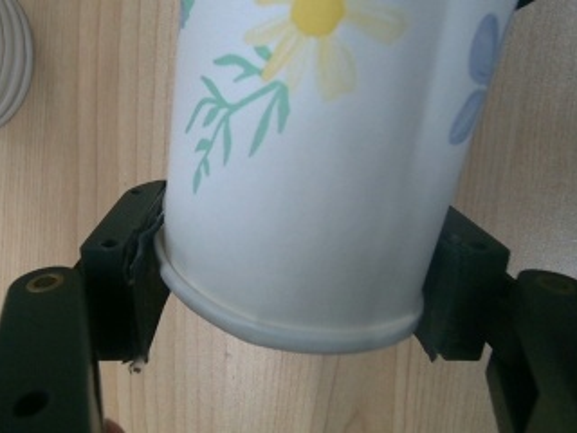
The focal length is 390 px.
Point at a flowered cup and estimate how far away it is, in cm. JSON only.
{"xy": [330, 87], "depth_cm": 5.5}
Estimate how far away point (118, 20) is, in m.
0.162
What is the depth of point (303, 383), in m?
0.153
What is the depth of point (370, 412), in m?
0.147
